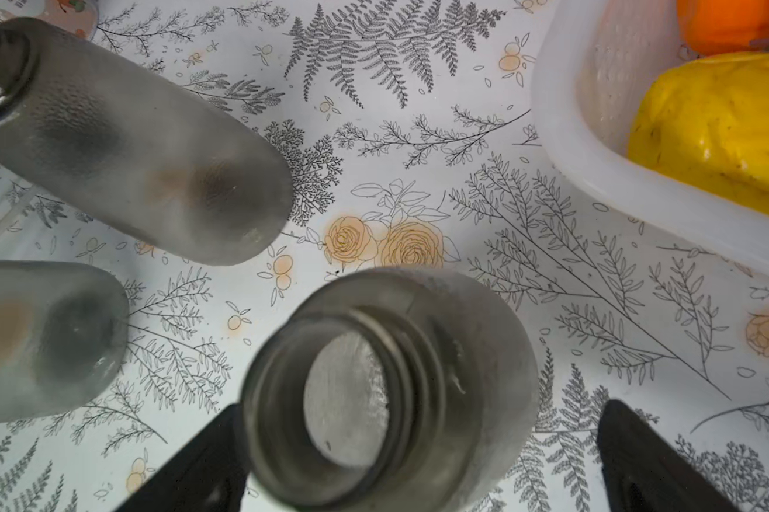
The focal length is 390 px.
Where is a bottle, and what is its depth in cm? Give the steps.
Position in the image: (82, 121)
Endpoints: (48, 190), (121, 58)
Span in pixels = sqrt((121 - 48)^2 + (190 - 58)^2) = 151 px
Real span: about 5.6 cm
Depth = focal length * real span / span in pixels = 390 * 5.6 / 151 = 14.5 cm
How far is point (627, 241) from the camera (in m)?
0.202
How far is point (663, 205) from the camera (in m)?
0.106
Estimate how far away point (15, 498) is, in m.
0.230
